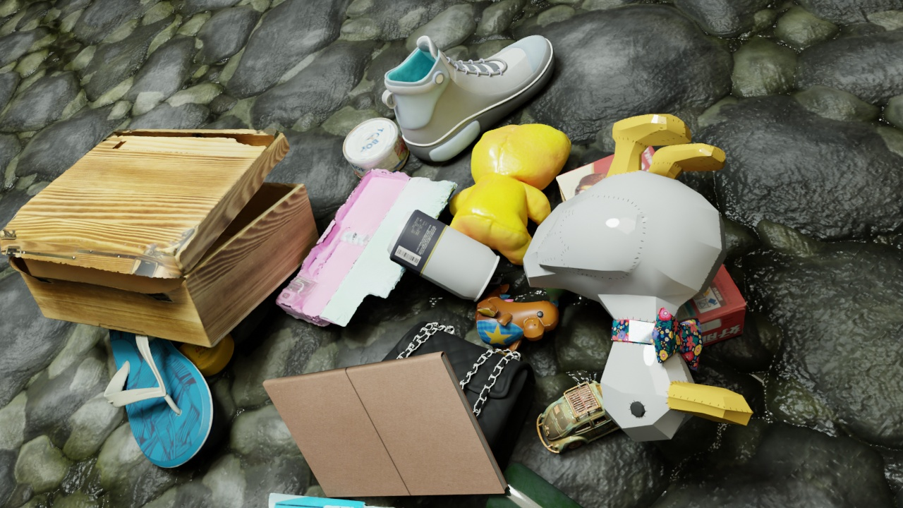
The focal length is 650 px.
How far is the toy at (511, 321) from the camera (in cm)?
69.8
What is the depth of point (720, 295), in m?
0.66
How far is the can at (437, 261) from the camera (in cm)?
71.9
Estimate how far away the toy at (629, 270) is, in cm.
57.1
